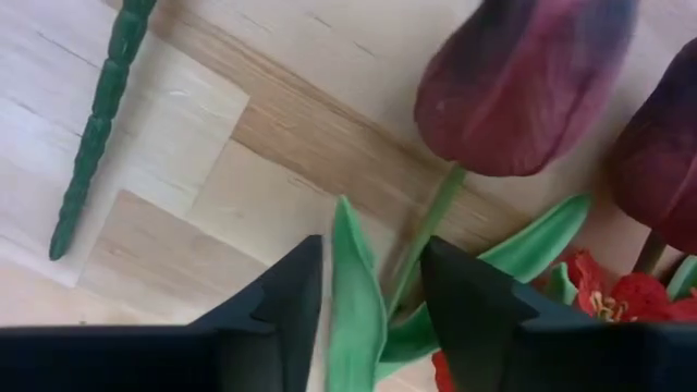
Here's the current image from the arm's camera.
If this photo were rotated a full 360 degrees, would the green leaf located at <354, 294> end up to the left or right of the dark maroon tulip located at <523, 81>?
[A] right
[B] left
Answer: [B]
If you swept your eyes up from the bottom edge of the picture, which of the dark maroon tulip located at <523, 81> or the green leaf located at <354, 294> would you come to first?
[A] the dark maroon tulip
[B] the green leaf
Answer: [B]
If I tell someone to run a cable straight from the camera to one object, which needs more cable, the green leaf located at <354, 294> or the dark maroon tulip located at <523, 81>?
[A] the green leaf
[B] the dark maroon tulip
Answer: [A]
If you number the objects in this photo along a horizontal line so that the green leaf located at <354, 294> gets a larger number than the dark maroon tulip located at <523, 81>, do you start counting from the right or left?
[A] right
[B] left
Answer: [A]
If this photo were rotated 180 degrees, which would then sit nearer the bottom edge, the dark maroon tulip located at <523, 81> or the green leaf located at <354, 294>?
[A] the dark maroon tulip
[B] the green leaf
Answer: [A]
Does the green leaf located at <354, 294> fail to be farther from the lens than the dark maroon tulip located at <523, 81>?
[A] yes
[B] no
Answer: [B]
